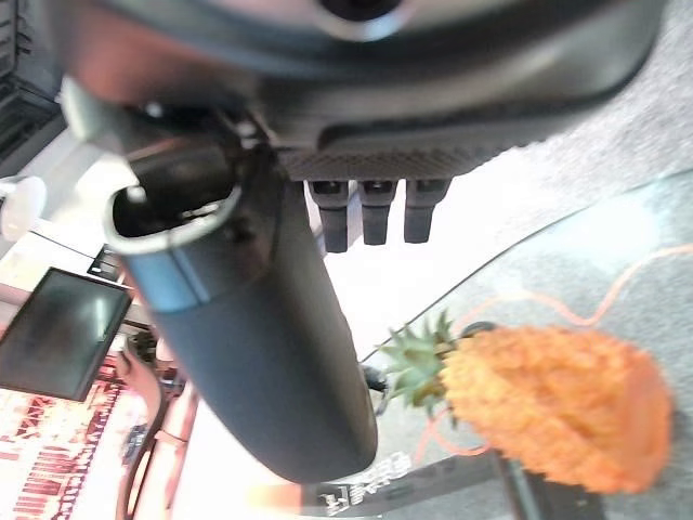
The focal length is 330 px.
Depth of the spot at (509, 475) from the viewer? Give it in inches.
10 in
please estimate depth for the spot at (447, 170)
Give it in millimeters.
72 mm
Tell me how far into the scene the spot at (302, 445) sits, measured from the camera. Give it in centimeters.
8 cm
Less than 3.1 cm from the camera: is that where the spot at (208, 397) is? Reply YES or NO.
NO
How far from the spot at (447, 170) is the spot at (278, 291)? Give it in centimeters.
5 cm
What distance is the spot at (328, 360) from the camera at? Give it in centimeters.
7 cm
